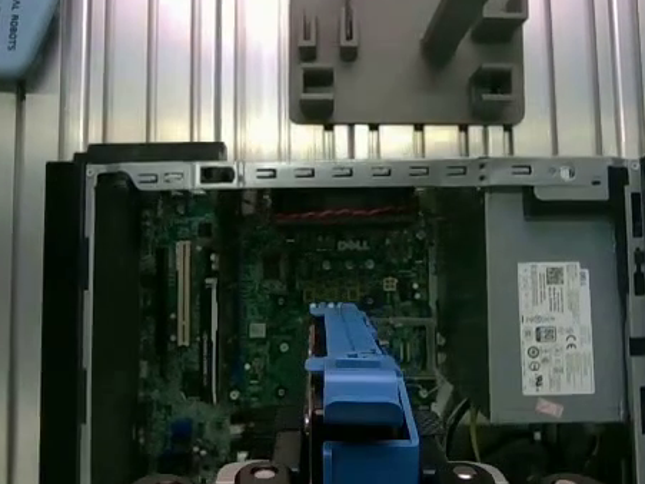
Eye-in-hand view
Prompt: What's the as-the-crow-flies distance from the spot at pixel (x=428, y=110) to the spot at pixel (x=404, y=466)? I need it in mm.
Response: 412

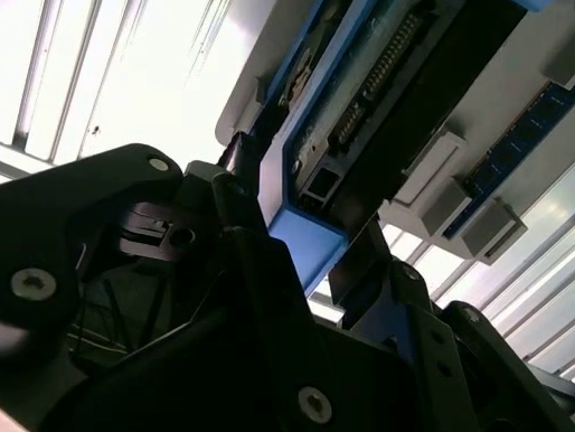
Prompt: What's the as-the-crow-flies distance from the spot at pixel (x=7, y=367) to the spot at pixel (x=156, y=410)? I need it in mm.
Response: 22

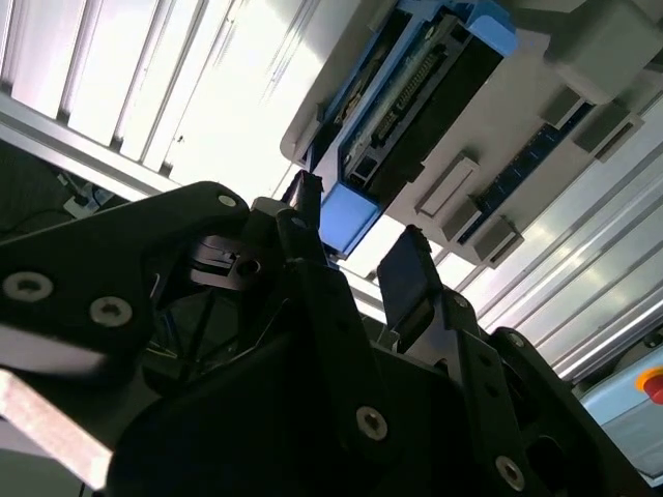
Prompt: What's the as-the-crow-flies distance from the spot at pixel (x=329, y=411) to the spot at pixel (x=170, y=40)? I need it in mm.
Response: 288

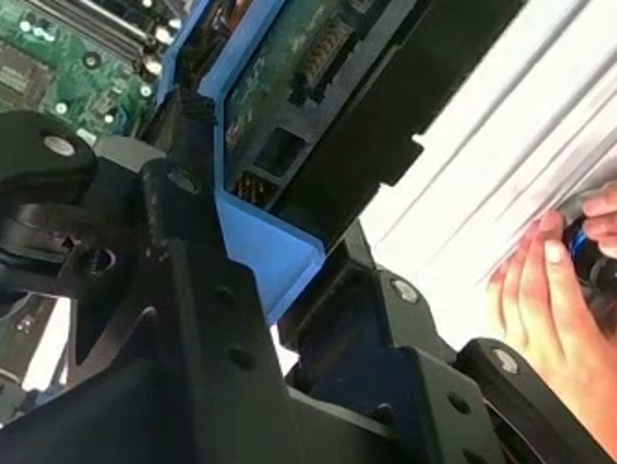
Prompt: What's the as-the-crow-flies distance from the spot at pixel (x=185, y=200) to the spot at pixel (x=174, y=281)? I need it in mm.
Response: 28

